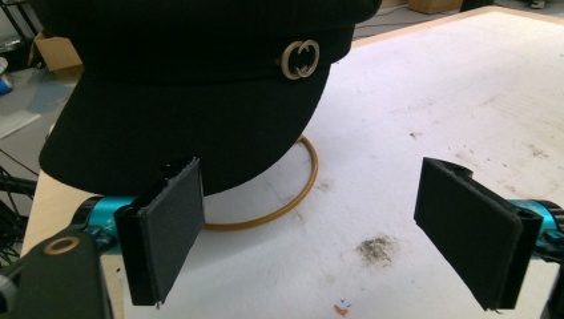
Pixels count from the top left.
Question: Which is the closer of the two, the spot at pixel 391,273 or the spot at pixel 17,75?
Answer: The spot at pixel 391,273.

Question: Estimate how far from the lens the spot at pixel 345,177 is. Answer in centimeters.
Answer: 27.8 cm.

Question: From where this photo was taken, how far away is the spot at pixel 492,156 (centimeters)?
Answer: 28.6 cm.

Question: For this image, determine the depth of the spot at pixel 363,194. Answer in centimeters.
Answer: 26.0 cm.

